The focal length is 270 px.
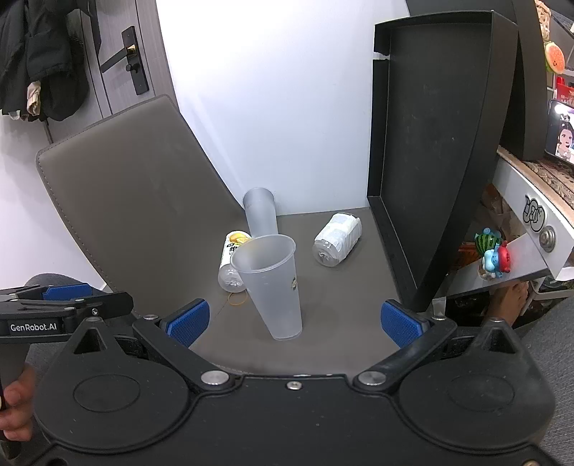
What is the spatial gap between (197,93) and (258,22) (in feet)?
0.77

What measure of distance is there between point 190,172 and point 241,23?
1.167 ft

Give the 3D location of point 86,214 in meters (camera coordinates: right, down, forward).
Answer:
(-0.320, -0.042, 0.317)

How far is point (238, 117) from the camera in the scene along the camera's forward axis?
57.1 cm

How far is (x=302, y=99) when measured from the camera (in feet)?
1.68

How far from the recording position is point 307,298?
0.45 meters

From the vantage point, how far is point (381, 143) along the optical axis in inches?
20.45

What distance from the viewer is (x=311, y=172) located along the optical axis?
61.4 centimetres

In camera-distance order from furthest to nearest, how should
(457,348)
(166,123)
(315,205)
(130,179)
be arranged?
(315,205)
(166,123)
(130,179)
(457,348)

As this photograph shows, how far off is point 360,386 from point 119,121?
53.5 cm

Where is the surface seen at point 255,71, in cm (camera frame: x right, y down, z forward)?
(-8.7, -37.1, 49.2)

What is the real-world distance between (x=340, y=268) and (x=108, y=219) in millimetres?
415

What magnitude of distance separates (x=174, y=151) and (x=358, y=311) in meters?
0.48

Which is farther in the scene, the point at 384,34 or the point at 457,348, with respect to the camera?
the point at 384,34

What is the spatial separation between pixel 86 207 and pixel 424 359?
1.466ft

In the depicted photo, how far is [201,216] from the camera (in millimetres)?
558

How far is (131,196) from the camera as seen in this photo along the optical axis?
0.40 m

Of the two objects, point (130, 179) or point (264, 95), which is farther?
point (264, 95)

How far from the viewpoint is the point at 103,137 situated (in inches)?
13.67

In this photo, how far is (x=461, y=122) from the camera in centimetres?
22.3

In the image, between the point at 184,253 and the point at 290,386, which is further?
the point at 184,253

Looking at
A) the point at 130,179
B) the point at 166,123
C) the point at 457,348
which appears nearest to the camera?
the point at 457,348

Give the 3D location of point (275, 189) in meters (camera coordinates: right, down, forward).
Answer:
(-0.051, -0.135, 0.665)
